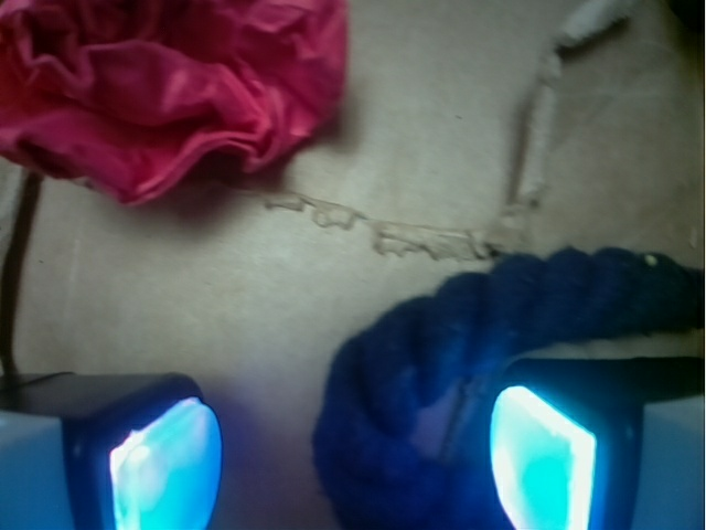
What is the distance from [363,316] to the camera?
74 mm

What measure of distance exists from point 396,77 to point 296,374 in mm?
67

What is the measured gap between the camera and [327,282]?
75mm

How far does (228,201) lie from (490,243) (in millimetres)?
54

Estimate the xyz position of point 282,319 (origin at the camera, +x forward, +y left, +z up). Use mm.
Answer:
(75, 11, -10)

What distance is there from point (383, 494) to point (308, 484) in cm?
2.3

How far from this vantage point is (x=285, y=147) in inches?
2.81

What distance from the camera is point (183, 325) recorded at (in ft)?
0.247

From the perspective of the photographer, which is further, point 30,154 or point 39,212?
point 39,212

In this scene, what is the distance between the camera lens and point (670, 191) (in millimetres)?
74

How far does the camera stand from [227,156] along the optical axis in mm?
77

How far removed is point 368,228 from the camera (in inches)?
2.97

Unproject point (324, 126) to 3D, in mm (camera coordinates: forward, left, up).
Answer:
(78, 2, 31)

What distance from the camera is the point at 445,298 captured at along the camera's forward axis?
6.0 cm

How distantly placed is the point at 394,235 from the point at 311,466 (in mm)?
50

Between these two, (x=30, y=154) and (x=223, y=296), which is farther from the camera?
(x=223, y=296)

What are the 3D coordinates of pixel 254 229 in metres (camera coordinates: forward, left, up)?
(0.076, 0.017, 0.009)

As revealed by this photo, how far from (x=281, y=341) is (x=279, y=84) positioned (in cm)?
4.9

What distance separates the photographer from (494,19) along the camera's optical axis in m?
0.079

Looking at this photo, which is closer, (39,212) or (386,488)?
(386,488)

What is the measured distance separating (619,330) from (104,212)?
0.105 meters
